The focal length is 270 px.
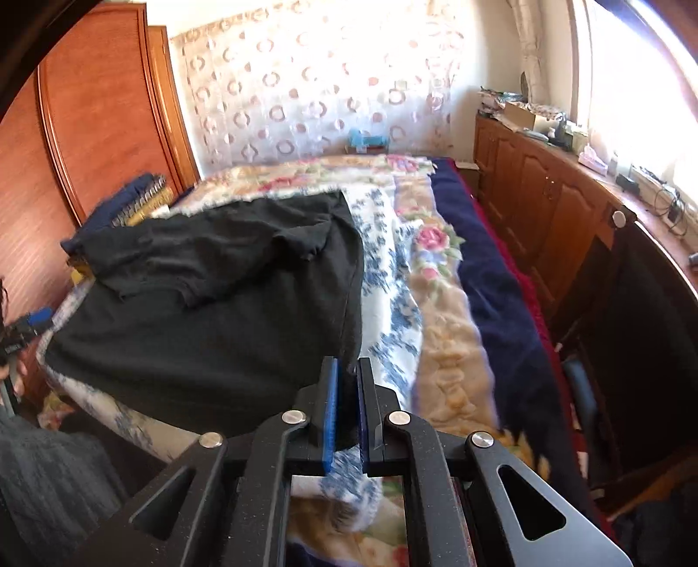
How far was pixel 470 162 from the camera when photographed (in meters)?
1.81

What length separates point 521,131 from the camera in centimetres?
109.3

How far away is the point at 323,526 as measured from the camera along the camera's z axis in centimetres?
28.3

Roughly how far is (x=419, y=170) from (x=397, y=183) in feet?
0.67

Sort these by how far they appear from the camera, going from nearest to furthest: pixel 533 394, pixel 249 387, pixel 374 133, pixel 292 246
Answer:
pixel 249 387 < pixel 292 246 < pixel 533 394 < pixel 374 133

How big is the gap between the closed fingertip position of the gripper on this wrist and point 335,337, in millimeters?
87

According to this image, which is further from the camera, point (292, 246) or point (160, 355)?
point (292, 246)

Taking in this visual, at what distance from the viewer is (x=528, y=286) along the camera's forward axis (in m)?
0.61

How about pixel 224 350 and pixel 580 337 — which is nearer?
pixel 224 350

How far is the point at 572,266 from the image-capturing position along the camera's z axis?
2.886 ft

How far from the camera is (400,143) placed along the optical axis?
5.939 ft

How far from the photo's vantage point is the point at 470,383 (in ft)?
1.49

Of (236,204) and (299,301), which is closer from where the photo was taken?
(299,301)

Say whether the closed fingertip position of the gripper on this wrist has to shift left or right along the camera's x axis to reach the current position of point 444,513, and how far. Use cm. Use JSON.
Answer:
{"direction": "right", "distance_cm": 1.9}

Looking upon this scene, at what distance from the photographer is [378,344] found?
23.7 cm

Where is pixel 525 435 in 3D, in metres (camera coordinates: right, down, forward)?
(0.313, 0.236, 0.365)

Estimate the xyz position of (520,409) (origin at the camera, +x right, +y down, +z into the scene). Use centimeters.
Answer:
(31.5, 19.7, 39.9)

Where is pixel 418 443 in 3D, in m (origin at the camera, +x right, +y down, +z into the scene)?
(0.019, 0.038, 0.065)

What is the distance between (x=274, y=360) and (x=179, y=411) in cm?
10.3

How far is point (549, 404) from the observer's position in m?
0.39

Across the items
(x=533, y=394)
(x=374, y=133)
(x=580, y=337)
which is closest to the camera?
(x=533, y=394)

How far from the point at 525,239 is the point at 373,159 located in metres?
0.95

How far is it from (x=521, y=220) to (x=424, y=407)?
4.442 feet

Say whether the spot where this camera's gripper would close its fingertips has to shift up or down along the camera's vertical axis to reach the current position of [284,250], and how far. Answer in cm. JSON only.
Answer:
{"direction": "up", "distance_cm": 9.4}

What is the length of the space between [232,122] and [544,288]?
8.000 feet

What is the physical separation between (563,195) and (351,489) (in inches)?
52.82

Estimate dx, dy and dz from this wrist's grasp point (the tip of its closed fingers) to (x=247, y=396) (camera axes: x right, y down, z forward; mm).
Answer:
(-79, 38, 67)
